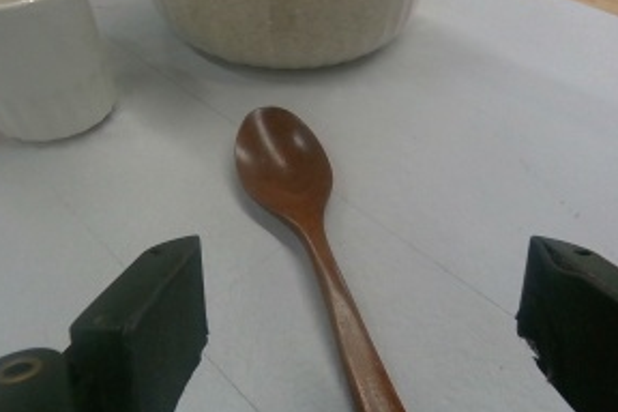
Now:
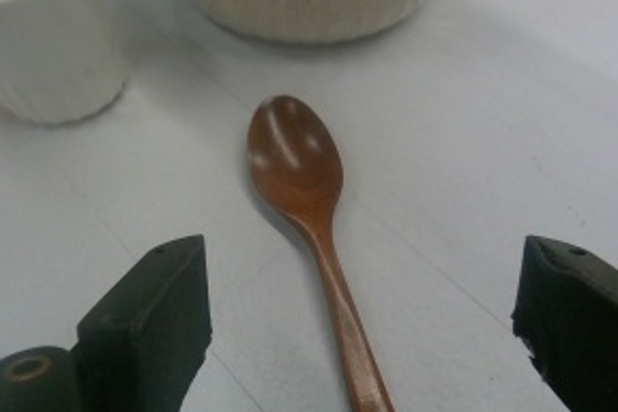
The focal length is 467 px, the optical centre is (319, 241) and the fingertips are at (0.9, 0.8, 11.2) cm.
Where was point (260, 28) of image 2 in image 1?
[247, 53]
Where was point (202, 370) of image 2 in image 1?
[197, 370]
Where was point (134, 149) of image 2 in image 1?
[122, 163]
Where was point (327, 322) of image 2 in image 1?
[323, 317]
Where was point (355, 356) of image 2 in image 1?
[355, 350]
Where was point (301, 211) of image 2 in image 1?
[293, 211]
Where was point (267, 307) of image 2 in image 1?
[259, 305]
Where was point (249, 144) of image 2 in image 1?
[238, 152]
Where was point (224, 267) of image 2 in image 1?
[213, 267]
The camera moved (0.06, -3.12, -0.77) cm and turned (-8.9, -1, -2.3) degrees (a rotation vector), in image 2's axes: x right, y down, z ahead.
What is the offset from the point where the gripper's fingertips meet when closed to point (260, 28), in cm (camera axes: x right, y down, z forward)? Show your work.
Match in image 1: (247, 53)
Lens distortion: small
Without the rotation = (247, 53) rotated by (8.9, 1, 2.3) degrees = (260, -40)
Shift in y = -40 − 28 = -68 px
Pixels from centre = -40 − 241 = -281 px
Depth = (focal length × move down − pixels from centre × move ahead) / shift = (467 × (-3.12) − (-281) × (-0.77)) / (-68) = (-1457.04 − 216.37) / (-68) = -1673.41 / (-68) = 24.6 cm
Right of the camera = (x − centre x) × depth / focal length = (260 − 319) × 24.6 / 467 = -3.1 cm
Down from the camera = (y − centre y) × depth / focal length = (28 − 241) × 24.6 / 467 = -11.2 cm
Offset = (right, down, depth) − fingertips = (-3.1, -11.2, 24.6) − (0.9, 0.8, 11.2) = (-4.0, -12.0, 13.4) cm
If I closed now, would that point be between the fingertips? no
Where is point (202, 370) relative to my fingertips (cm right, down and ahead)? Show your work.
Match in image 1: (197, 370)
Lens distortion: small
Without the rotation = (197, 370) rotated by (8.9, 1, 2.3) degrees = (206, 290)
Shift in y = 290 − 370 = -80 px
Pixels from centre = 290 − 241 = 49 px
Depth = (focal length × move down − pixels from centre × move ahead) / shift = (467 × (-3.12) − 49 × (-0.77)) / (-80) = (-1457.04 − (-37.73)) / (-80) = -1419.31 / (-80) = 17.7 cm
Right of the camera = (x − centre x) × depth / focal length = (202 − 319) × 17.7 / 467 = -4.4 cm
Down from the camera = (y − centre y) × depth / focal length = (370 − 241) × 17.7 / 467 = 4.9 cm
Offset = (right, down, depth) − fingertips = (-4.4, 4.9, 17.7) − (0.9, 0.8, 11.2) = (-5.3, 4.1, 6.5) cm
If I closed now, would that point be between the fingertips? no
